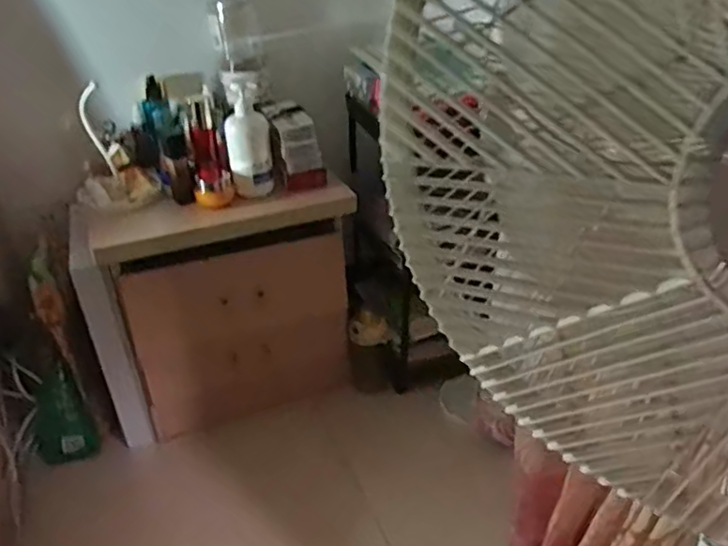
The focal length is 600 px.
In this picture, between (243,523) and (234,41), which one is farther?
(243,523)

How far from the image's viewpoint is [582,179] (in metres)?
0.232

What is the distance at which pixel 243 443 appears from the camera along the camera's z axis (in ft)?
4.253

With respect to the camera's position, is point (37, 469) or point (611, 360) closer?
point (611, 360)

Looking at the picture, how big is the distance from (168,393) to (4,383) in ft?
0.935

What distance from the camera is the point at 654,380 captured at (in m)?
0.263

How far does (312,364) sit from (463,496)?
17.68 inches

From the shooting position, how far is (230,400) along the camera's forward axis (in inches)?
48.79

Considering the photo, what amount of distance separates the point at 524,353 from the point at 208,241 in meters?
0.796

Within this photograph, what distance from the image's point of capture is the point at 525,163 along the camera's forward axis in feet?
0.785

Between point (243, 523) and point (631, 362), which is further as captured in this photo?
point (243, 523)

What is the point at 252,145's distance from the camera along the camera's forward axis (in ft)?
3.338

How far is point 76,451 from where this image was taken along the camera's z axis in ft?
3.761

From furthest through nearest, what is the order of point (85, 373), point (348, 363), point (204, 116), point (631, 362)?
1. point (348, 363)
2. point (85, 373)
3. point (204, 116)
4. point (631, 362)

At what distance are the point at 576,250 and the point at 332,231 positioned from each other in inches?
33.12

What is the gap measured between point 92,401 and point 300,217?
54.0cm

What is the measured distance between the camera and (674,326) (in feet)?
0.806

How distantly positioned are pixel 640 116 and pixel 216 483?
1.275 metres

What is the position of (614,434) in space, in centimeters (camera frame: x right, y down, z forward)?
(12.1, 7.8, 29.2)

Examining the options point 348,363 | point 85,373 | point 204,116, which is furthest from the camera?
point 348,363

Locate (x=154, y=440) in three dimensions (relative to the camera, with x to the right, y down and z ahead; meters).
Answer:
(-0.427, 0.341, 1.211)

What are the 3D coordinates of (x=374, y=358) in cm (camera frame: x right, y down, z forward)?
(2.3, 18.5, 128.8)

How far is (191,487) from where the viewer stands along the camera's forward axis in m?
1.281
